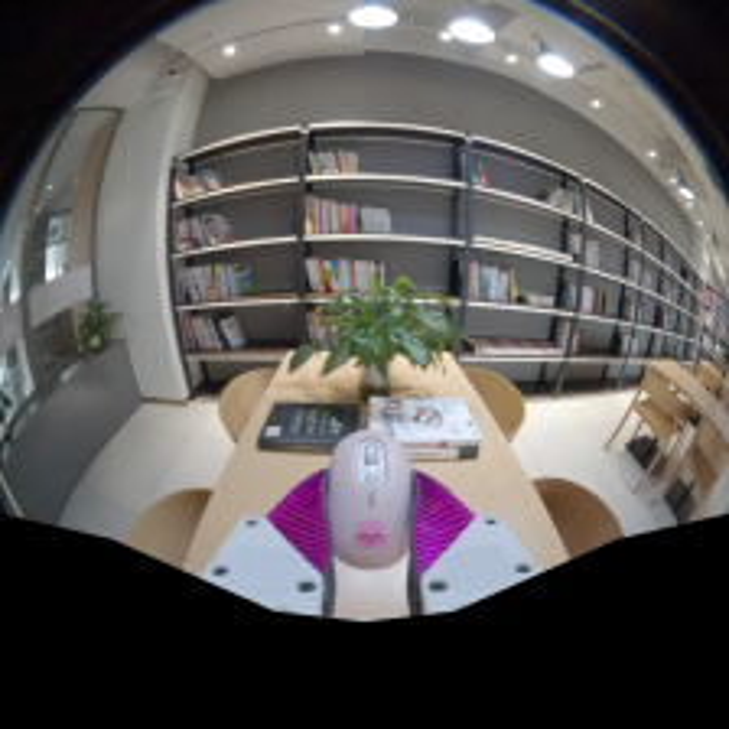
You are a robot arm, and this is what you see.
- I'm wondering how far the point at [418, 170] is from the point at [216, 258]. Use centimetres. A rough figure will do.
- 178 cm
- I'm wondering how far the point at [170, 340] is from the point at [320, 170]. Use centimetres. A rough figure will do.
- 175 cm
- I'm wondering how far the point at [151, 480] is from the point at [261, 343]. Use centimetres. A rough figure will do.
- 143 cm
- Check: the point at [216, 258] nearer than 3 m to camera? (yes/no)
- yes
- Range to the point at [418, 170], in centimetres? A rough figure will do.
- 180 cm
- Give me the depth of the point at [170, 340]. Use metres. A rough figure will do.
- 1.93 m
